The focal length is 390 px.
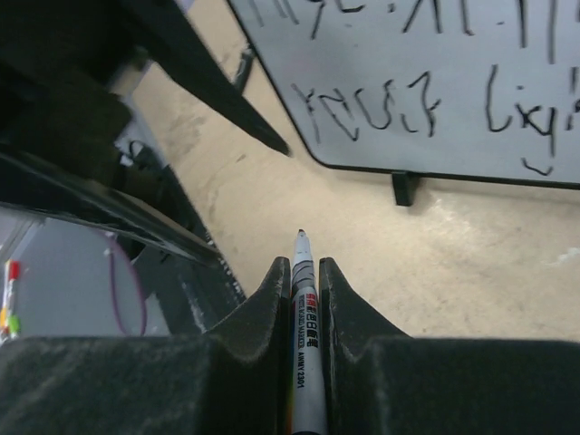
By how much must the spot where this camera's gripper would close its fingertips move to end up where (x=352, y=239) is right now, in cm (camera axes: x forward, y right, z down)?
(20.8, 5.1, -0.8)

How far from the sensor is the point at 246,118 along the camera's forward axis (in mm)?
159

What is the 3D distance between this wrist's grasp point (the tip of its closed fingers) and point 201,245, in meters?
0.05

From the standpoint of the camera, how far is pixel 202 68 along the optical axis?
5.79 inches

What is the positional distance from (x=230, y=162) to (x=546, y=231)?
349 mm

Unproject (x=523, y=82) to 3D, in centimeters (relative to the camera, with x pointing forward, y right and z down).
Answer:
(20.6, 12.7, -7.3)

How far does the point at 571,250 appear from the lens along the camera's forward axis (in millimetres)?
249

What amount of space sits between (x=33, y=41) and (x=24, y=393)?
0.13 metres

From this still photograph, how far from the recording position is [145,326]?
499 millimetres

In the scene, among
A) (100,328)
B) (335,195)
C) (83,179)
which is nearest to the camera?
(83,179)

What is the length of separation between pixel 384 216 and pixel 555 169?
0.14 m

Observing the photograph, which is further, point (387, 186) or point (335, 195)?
point (335, 195)

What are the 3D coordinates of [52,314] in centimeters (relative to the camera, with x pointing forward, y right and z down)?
(66.2, -39.1, 16.1)

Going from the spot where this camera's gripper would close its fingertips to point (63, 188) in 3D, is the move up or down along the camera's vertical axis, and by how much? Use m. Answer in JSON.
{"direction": "up", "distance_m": 0.038}

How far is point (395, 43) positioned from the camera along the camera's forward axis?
0.23 m

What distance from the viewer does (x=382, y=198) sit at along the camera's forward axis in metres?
0.35

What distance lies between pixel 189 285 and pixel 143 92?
38.6 cm

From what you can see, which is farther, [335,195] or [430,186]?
[335,195]

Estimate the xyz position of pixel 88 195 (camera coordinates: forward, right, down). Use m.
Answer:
(0.143, -0.071, -0.008)

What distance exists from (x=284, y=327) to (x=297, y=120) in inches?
10.30

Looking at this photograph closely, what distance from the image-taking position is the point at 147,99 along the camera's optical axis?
671mm

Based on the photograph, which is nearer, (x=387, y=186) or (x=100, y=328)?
(x=387, y=186)

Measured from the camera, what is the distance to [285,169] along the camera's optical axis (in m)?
0.43

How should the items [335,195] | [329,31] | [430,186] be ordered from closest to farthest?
[329,31] < [430,186] < [335,195]

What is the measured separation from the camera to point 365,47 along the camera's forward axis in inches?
9.46

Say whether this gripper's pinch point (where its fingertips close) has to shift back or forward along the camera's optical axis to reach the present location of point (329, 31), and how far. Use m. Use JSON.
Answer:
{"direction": "forward", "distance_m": 0.096}

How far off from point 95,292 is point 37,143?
52.1 cm
